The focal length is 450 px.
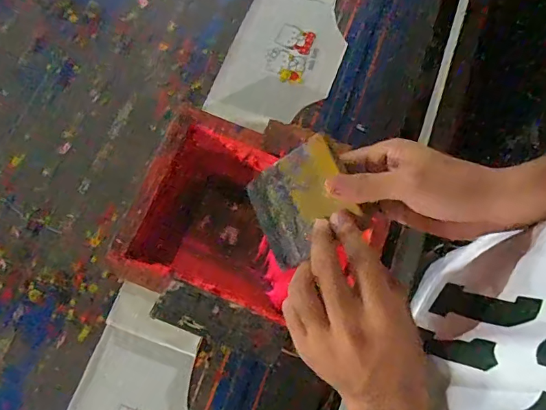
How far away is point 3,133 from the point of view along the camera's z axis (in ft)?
1.82

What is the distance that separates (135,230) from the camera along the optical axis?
477 mm

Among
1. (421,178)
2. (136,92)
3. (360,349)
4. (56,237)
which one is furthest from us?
(136,92)

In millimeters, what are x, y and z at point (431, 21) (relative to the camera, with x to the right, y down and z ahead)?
(230, -267, 650)

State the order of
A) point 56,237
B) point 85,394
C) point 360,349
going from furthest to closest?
point 56,237
point 85,394
point 360,349

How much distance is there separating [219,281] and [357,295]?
0.22 m

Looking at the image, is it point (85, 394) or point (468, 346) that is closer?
point (468, 346)

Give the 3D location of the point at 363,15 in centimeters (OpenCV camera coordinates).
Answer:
(12.6, -26.3, 61.9)

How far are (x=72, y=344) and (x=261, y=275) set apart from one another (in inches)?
8.44

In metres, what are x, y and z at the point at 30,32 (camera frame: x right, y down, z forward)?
(-0.325, -0.231, 0.598)

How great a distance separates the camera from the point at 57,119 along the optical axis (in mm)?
562

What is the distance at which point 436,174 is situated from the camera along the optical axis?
1.086 feet

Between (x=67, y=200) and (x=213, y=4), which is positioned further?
(x=213, y=4)

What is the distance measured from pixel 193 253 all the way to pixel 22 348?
0.673 feet

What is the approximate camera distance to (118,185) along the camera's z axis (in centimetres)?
53.0

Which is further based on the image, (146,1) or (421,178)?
(146,1)

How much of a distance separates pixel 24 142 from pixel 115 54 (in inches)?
6.33

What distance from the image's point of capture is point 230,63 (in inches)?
22.97

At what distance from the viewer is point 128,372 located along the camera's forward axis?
1.526 feet

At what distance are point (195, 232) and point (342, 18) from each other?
1.157 feet

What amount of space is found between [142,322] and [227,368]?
10.3 cm

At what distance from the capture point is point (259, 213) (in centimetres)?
39.6

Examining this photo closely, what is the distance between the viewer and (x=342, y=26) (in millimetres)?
601
